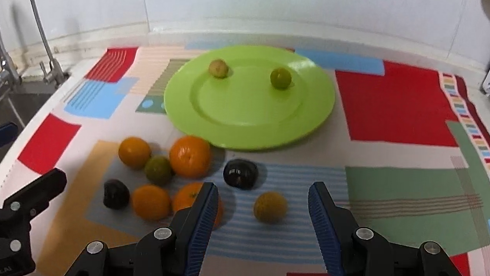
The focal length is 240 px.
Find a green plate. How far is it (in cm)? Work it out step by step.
Pixel: (239, 111)
Opposite edges: (164, 97), (334, 97)
Span in the image = 334 - 164 = 170 px
True span ≈ 21.4 cm
Depth = focal length * true span / span in the image = 240 * 21.4 / 170 = 30.2 cm
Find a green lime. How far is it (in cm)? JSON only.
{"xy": [159, 172], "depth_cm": 20.4}
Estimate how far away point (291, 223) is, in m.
0.192
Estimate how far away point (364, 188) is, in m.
0.217
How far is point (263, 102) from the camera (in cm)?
30.3
